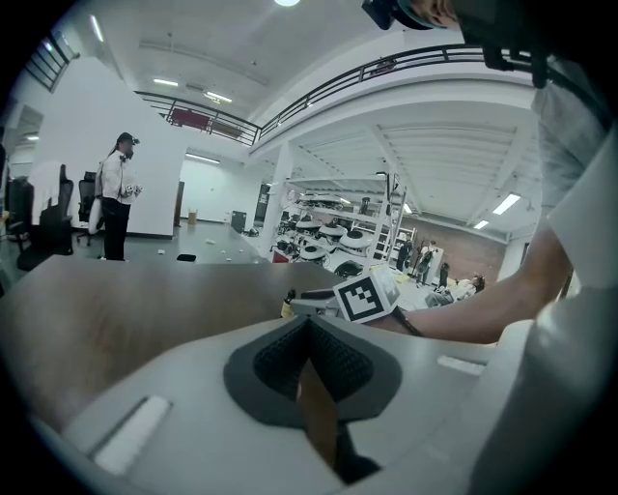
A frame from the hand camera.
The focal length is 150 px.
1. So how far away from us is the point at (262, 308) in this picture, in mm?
337 mm
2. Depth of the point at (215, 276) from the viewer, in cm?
42 cm
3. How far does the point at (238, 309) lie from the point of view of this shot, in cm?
31 cm
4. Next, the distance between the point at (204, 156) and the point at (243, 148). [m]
1.40 m
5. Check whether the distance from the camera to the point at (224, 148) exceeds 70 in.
Yep
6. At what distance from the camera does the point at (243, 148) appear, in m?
3.90 m
